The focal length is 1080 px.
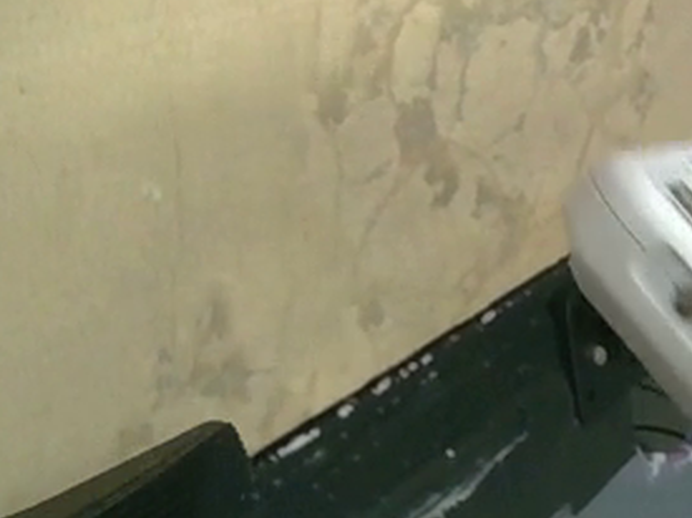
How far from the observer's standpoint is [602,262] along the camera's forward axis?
14.6 cm

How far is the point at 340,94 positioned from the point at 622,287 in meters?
0.268

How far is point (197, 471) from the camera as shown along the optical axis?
0.140 m

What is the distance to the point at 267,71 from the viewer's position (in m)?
0.378

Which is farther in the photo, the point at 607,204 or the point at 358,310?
the point at 358,310

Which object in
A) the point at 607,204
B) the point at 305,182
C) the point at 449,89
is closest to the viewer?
the point at 607,204

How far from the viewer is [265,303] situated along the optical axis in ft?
1.269

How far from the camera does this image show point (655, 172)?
0.155 meters

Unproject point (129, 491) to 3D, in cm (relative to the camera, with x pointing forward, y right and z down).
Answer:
(12.4, -2.2, 2.5)

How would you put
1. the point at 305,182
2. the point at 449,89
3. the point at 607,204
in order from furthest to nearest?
the point at 449,89 > the point at 305,182 > the point at 607,204

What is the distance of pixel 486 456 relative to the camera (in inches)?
18.78

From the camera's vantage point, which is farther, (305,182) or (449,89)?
(449,89)

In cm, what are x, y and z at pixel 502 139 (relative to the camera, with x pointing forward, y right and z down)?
(47.6, 6.9, -5.3)

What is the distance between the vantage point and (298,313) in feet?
1.303

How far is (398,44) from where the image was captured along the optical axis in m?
0.423

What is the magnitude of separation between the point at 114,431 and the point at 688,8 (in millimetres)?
403

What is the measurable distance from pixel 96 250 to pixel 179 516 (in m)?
0.212

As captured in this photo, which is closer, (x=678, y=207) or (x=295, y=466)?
(x=678, y=207)

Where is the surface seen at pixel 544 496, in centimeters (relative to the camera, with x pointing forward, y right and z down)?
(50.6, 9.3, 11.3)

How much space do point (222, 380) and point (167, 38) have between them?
0.110 m

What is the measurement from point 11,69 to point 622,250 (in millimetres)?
218

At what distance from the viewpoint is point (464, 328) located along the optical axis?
46.6 centimetres

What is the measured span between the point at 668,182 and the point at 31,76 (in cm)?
21.3
